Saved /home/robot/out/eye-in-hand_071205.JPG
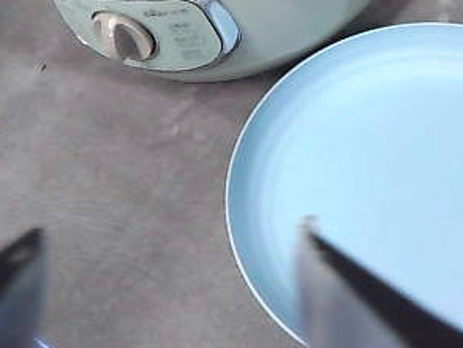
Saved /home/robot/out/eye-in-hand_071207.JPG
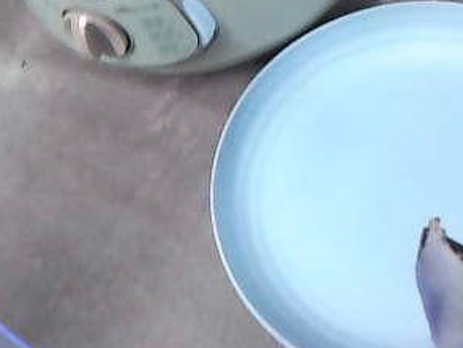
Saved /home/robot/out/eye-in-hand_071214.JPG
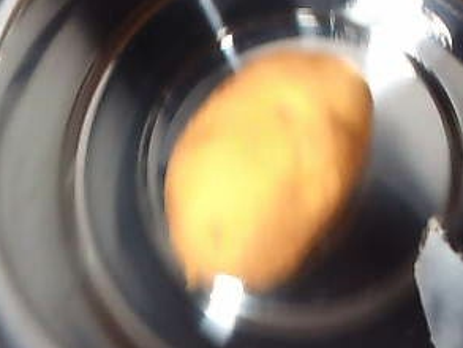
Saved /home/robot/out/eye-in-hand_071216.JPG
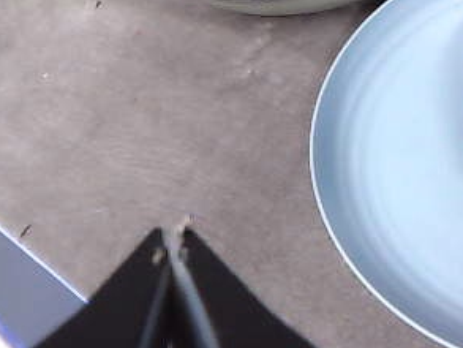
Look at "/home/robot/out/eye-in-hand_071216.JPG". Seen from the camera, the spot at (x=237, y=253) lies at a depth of 36.4 centimeters.
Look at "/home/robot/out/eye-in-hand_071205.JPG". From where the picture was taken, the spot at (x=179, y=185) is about 44.7 centimeters away.
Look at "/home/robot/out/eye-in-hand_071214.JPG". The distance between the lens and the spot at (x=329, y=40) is 30.4 centimeters.
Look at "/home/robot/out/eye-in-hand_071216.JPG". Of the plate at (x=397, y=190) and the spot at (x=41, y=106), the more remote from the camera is the spot at (x=41, y=106).
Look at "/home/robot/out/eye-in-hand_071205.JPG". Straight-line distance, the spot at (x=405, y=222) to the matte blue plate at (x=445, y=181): 3.1 centimeters.
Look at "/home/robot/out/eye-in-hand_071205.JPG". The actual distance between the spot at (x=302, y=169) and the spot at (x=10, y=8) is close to 28.8 centimeters.
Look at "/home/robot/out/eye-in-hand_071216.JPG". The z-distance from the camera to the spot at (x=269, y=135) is 38.2 centimeters.
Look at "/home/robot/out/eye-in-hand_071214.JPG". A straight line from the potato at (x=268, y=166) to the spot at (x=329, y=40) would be 9.2 centimeters long.
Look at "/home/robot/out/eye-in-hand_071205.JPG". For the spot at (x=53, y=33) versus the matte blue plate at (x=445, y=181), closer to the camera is the matte blue plate at (x=445, y=181).
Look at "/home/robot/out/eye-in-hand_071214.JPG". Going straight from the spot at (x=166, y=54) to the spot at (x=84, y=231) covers 8.2 centimeters.
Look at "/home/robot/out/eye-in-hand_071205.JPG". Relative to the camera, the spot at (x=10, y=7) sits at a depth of 55.5 centimeters.
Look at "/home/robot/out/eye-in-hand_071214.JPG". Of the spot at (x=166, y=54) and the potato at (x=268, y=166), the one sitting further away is the spot at (x=166, y=54).
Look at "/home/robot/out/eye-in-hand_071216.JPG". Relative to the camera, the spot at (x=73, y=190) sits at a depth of 41.2 centimeters.
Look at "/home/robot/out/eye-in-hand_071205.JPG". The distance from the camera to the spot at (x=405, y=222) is 39.3 centimeters.
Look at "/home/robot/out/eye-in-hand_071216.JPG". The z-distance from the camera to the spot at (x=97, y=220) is 39.9 centimeters.
